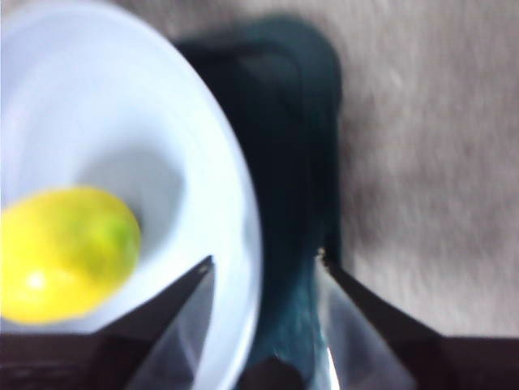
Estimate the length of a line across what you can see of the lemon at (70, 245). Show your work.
Actual size ≈ 5.0 cm
Opposite edges: (70, 188), (70, 318)
Size in pixels = 318 − 188 = 130 px
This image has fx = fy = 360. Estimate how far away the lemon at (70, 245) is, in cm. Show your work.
Distance = focal length × actual size / size in pixels = 360 × 5.0 / 130 = 13.8 cm
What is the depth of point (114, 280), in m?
0.144
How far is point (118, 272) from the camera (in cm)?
14.5
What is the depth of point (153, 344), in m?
0.076
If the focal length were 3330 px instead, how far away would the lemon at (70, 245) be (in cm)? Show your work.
Distance = focal length × actual size / size in pixels = 3330 × 5.0 / 130 = 128.1 cm
